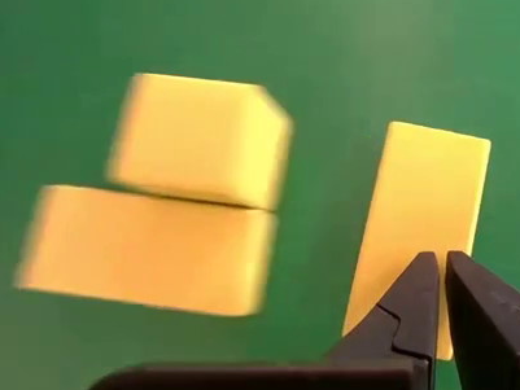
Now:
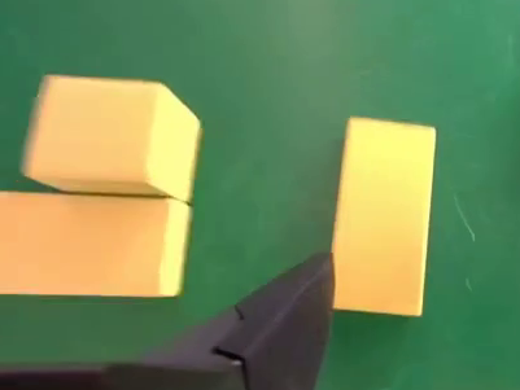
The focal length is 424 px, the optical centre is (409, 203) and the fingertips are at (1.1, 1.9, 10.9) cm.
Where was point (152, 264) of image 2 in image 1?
[230, 278]
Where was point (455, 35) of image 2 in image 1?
out of view
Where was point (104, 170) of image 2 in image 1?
[187, 176]
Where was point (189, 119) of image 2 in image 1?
[274, 122]
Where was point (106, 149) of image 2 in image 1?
[192, 153]
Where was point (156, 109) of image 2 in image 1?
[245, 113]
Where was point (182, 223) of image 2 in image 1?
[262, 234]
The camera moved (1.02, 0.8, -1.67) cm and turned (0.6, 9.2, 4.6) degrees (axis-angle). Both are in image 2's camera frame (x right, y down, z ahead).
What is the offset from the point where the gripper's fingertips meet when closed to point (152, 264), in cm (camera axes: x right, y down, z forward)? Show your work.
In image 1: (230, 278)
Lens distortion: small
Corrected for the turn = (230, 278) rotated by (-0.6, -9.2, -4.6) degrees = (150, 308)
Parallax in y = 308 - 264 = 44 px
Pixels from centre = 308 - 203 = 105 px
Depth = (focal length * move down - pixels from centre * move ahead) / parallax = (424 * 0.8 - 105 * (-1.67)) / 44 = (339.2 - (-175.35)) / 44 = 514.55 / 44 = 11.7 cm
Right of the camera = (x - centre x) * depth / focal length = (152 - 409) * 11.7 / 424 = -7.1 cm
Down from the camera = (y - centre y) * depth / focal length = (264 - 203) * 11.7 / 424 = 1.7 cm
Offset = (right, down, depth) - fingertips = (-7.1, 1.7, 11.7) - (1.1, 1.9, 10.9) = (-8.2, -0.2, 0.8) cm
Between the fingers? no
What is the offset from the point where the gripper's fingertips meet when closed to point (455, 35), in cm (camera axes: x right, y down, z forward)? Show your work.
In image 1: out of view, so can't triangulate
Depth: about 15.8 cm
Right of the camera = (x - centre x) * depth / focal length = (455 - 409) * 15.8 / 424 = 1.7 cm
Down from the camera = (y - centre y) * depth / focal length = (35 - 203) * 15.8 / 424 = -6.3 cm
Offset = (right, down, depth) - fingertips = (1.7, -6.3, 15.8) - (1.1, 1.9, 10.9) = (0.6, -8.2, 4.9) cm
Between the fingers? no
